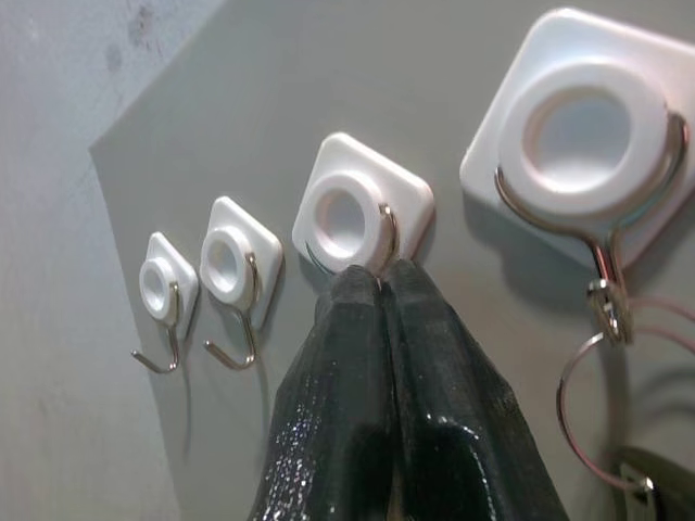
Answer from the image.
Input: Pixel (266, 269) vs pixel (579, 185): is the first one nearer the camera?
A: No
B: Yes
Output: A
Input: Which is farther out, pixel (394, 40) or pixel (394, 368)?
A: pixel (394, 40)
B: pixel (394, 368)
Output: A
Input: Measure pixel (373, 245) to pixel (160, 378), straight line.
A: 24.0cm
B: 36.6cm
C: 15.7cm
Output: C
